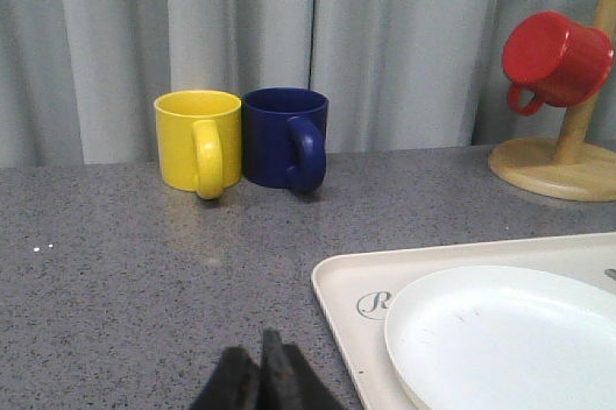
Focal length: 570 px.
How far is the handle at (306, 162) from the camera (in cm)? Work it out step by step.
True size ≈ 7.0 cm
Endpoints: (306, 118), (306, 191)
Size in the image = 191 - 118 = 73 px
Depth = focal length · true size / size in the image = 570 · 7.0 / 73 = 54.7 cm
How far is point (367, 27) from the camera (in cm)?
61.8
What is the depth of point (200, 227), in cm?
52.0
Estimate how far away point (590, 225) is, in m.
0.524
